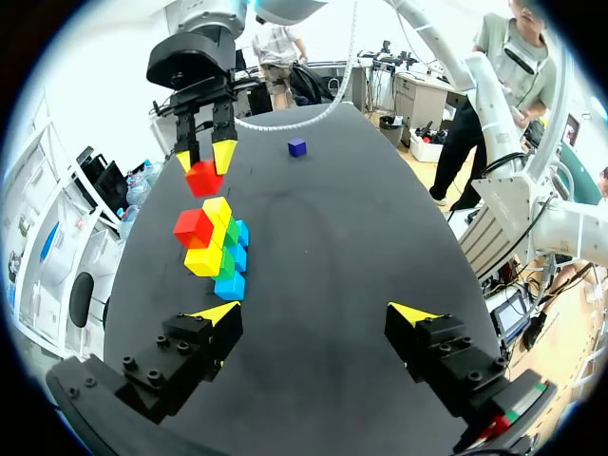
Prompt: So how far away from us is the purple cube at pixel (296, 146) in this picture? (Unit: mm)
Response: about 411 millimetres

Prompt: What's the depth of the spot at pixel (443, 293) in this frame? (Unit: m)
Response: about 0.219 metres

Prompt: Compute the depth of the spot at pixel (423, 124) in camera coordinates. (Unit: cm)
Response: about 155.2 centimetres

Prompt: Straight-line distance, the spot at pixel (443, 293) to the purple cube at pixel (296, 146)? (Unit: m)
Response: about 0.392 metres

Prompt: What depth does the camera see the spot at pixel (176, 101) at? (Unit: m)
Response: about 0.152 metres

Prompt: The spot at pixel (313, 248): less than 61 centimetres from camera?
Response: yes

